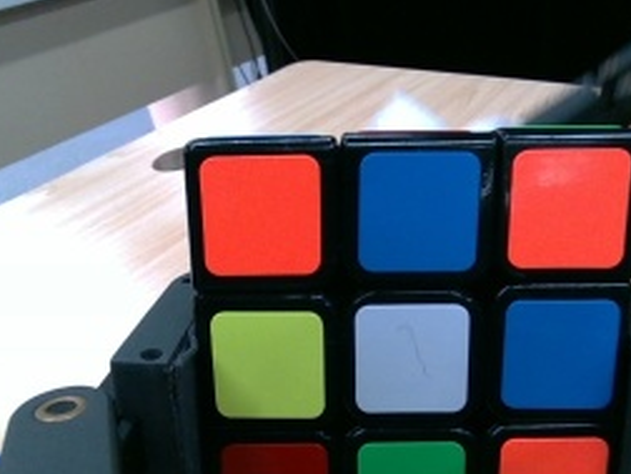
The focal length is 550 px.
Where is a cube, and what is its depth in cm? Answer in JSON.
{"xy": [411, 337], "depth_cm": 7.6}
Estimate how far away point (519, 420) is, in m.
0.078
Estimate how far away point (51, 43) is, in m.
1.421
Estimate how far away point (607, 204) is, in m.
0.072
